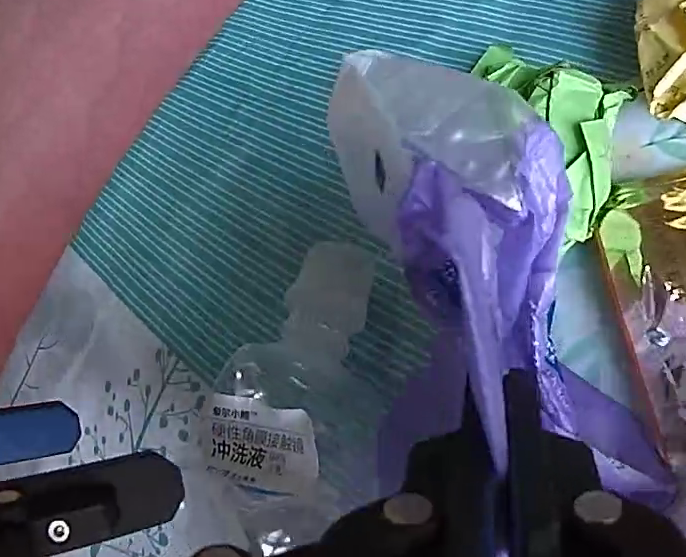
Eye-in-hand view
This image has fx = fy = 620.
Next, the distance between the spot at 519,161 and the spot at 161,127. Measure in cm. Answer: 27.5 centimeters.
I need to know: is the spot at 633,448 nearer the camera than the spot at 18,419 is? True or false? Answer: True.
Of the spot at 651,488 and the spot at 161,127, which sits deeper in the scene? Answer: The spot at 161,127.
